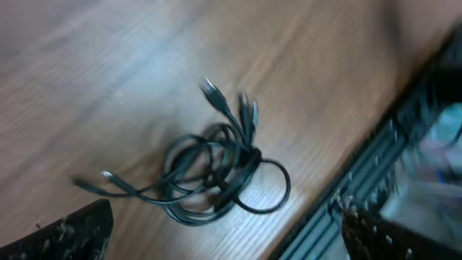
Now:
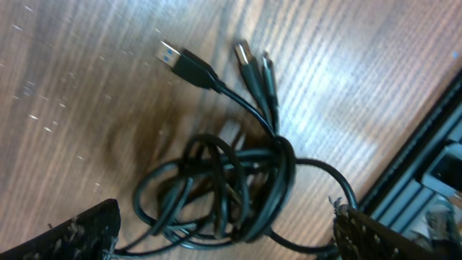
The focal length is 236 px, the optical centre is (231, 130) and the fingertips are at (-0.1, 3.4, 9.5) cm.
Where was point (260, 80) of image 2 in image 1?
[248, 115]
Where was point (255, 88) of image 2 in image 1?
[245, 118]
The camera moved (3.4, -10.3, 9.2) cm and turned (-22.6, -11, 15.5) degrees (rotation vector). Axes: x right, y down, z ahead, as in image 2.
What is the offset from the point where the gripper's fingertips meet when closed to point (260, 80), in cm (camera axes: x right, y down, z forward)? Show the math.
Same point in image 1: (248, 115)
Lens distortion: small
Corrected for the turn = (248, 115) rotated by (22.6, 11, -15.5) degrees = (280, 1)
Shift in y = 1 - 80 = -79 px
Pixels from centre = 1 - 130 = -129 px
Depth = (focal length × move down - pixels from centre × move ahead) / shift = (236 × (-10.3) - (-129) × 9.2) / (-79) = (-2430.8 - (-1186.8)) / (-79) = -1244 / (-79) = 15.7 cm
Right of the camera = (x - centre x) × depth / focal length = (260 - 231) × 15.7 / 236 = 1.9 cm
Down from the camera = (y - centre y) × depth / focal length = (80 - 130) × 15.7 / 236 = -3.3 cm
From the fingertips = (right, down, depth) - fingertips = (1.9, -3.3, 15.7) - (-0.1, 3.4, 9.5) = (2.0, -6.7, 6.2) cm
Between the fingers? no
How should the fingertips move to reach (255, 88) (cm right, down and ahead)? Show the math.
Same point in image 1: (245, 118)
Lens distortion: small
Corrected for the turn = (245, 118) rotated by (22.6, 11, -15.5) degrees = (278, 6)
Shift in y = 6 - 88 = -82 px
Pixels from centre = 6 - 130 = -124 px
Depth = (focal length × move down - pixels from centre × move ahead) / shift = (236 × (-10.3) - (-124) × 9.2) / (-82) = (-2430.8 - (-1140.8)) / (-82) = -1290 / (-82) = 15.7 cm
Right of the camera = (x - centre x) × depth / focal length = (255 - 231) × 15.7 / 236 = 1.6 cm
Down from the camera = (y - centre y) × depth / focal length = (88 - 130) × 15.7 / 236 = -2.8 cm
From the fingertips = (right, down, depth) - fingertips = (1.6, -2.8, 15.7) - (-0.1, 3.4, 9.5) = (1.7, -6.2, 6.2) cm
Between the fingers? no
